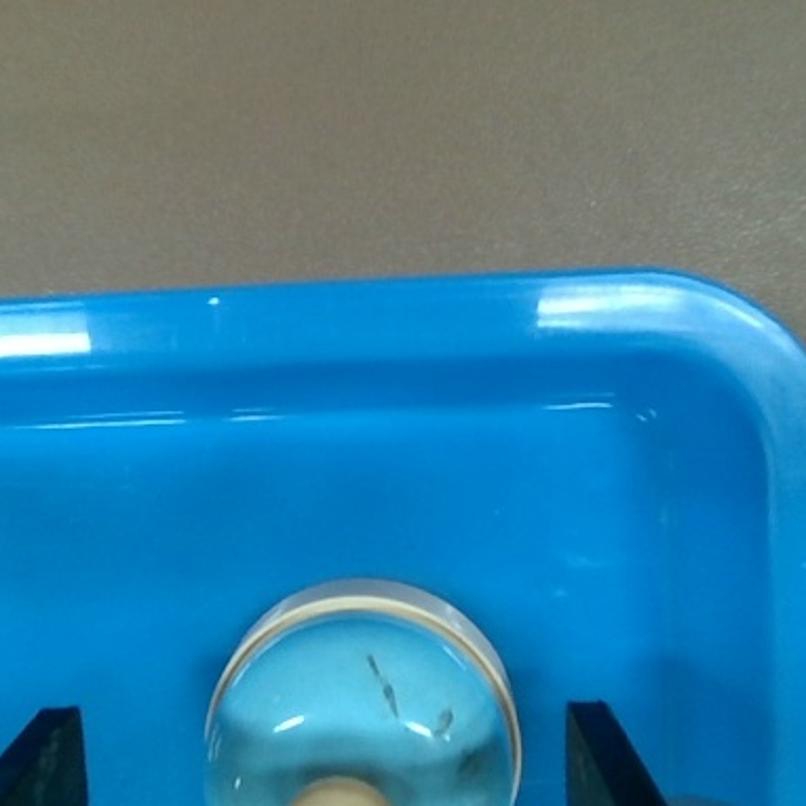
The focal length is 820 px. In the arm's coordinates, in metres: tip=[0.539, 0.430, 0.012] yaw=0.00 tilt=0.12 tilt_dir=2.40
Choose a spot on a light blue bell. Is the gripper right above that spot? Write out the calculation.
Light blue bell: pixel (363, 745)
Where the gripper would land: (324, 718)
Error right in the picture: about 0.011 m
Error up in the picture: about 0.005 m (as if seen from straight overhead; perspective puts the point's pixel below the landing spot)
Picture right, in the arm's axes = (cos(yaw), sin(yaw)) = (cos(0.00), sin(0.00)) = (1.000, 0.000)
Picture up, in the arm's axes = (-sin(yaw), cos(yaw)) = (0.000, 1.000)
Move = error right * picture right + error up * picture up = 0.011 * (1.000, 0.000) + 0.005 * (0.000, 1.000) = (0.011, 0.005) m
Goal = tip + move = (0.539, 0.430) + (0.011, 0.005) = (0.550, 0.435) m
Distance to move = sqrt(0.011^2 + 0.005^2) = 0.012 m
Lined up (within 0.02 m)? 0.012 < 0.02, so yes
